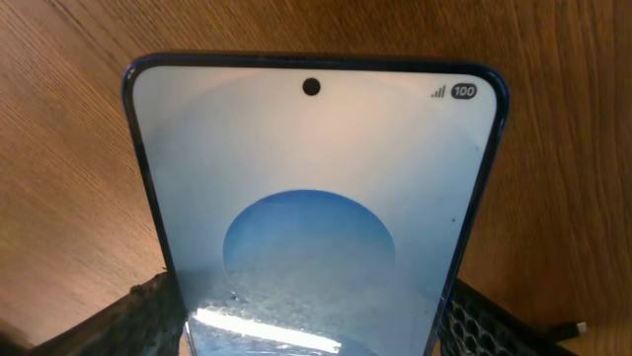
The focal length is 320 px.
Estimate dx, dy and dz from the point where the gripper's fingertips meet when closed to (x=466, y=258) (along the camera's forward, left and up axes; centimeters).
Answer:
(11.4, -9.9, -1.9)

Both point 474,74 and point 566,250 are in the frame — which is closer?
point 474,74

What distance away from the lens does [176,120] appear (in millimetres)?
63

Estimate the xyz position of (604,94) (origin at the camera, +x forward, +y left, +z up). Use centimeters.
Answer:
(14.4, -13.0, 3.8)

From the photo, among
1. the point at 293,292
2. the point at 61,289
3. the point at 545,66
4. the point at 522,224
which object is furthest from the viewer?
the point at 61,289

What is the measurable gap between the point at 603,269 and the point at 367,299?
0.216 metres

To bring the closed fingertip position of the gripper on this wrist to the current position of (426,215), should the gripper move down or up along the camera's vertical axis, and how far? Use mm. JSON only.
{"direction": "up", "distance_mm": 26}

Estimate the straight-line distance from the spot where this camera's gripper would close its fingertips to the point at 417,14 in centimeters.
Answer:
11.4

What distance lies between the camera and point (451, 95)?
0.060 metres

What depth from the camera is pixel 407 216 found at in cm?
7.1

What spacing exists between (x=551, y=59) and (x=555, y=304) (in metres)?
0.184

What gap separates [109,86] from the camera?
0.156 meters

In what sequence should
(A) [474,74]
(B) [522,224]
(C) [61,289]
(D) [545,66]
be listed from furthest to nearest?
(C) [61,289] > (B) [522,224] > (D) [545,66] > (A) [474,74]

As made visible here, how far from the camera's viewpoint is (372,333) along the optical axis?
89mm

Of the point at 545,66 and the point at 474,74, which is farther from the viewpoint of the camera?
the point at 545,66

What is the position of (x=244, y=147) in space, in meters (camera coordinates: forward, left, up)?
(0.065, 0.015, 0.006)

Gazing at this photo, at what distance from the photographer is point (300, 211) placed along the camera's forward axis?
7.1 centimetres

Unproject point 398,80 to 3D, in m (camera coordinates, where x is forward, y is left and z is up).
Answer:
(0.060, -0.015, 0.018)

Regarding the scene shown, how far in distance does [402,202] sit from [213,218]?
0.042m

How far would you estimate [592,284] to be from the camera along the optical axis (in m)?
0.216

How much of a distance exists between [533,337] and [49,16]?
204 millimetres

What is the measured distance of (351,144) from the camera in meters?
0.064

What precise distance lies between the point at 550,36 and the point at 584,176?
82mm

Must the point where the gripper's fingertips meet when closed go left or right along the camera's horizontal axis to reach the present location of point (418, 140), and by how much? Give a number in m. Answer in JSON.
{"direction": "right", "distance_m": 0.021}

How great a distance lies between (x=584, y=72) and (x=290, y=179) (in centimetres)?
14.9

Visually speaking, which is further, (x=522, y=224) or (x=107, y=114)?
(x=522, y=224)

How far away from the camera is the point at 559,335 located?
0.250 metres
